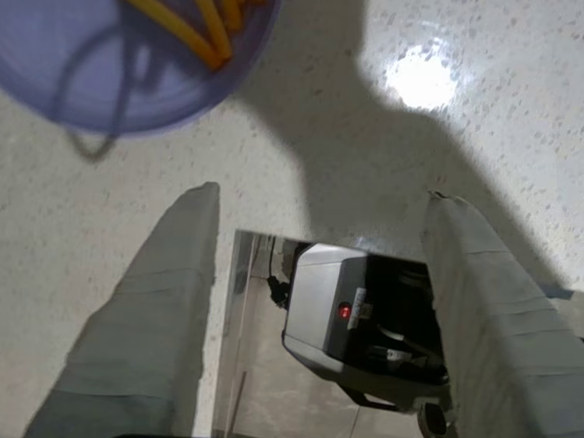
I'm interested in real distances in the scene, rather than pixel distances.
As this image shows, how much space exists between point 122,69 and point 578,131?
0.882ft

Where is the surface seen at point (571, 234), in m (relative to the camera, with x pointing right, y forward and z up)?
(0.178, 0.324, -0.010)

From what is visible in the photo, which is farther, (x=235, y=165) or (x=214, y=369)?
(x=214, y=369)

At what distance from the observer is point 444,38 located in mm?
284

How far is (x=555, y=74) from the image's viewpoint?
0.938 feet

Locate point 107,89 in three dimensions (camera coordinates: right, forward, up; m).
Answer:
(-0.110, 0.297, 0.077)

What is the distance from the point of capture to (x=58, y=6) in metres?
0.282

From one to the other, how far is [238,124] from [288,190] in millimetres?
54

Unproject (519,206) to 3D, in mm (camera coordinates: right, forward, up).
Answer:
(143, 320, 8)

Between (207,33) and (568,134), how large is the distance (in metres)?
0.217

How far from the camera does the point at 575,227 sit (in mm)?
322

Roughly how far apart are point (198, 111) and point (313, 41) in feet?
0.253

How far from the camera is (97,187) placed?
338mm

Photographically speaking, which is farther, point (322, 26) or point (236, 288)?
point (236, 288)

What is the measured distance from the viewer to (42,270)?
37.1cm

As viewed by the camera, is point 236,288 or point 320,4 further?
point 236,288

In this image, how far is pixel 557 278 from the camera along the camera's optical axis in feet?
1.108

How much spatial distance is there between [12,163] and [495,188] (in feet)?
1.042

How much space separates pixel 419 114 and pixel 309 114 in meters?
0.066

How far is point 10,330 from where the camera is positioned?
0.399 m

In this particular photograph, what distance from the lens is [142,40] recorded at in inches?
11.36
